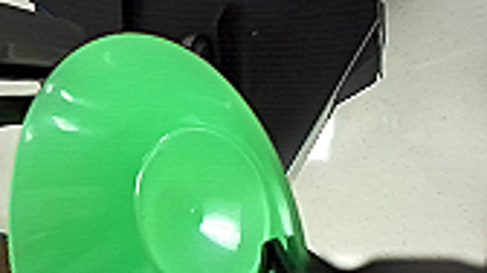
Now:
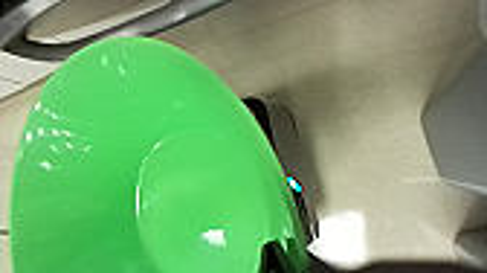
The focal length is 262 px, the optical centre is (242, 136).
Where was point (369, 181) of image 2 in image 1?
[435, 39]
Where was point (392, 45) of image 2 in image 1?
out of view
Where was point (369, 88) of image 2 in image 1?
out of view
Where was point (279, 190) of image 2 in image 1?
moved
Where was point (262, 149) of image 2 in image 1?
moved
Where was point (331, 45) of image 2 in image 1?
out of view
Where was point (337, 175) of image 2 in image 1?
[398, 30]
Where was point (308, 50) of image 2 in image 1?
out of view
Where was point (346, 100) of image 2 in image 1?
out of view
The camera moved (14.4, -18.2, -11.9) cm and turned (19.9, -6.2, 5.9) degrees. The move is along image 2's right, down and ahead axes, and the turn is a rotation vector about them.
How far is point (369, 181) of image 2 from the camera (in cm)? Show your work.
In image 1: (435, 39)
Lens distortion: small
With the camera's turn undone = (435, 39) rotated by (-19.9, 6.2, -5.9) degrees = (458, 110)
Shift in x = 458 − 369 = 89 px
Pixels from centre = 458 − 242 = 216 px
Depth = (focal length × move right − pixels from centre × move ahead) / shift = (262 × 14.4 − 216 × (-11.9)) / 89 = (3772.8 − (-2570.4)) / 89 = 6343.2 / 89 = 71.3 cm
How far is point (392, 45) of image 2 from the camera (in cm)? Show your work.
In image 1: out of view, so can't triangulate
Estimated depth ≈ 72.7 cm
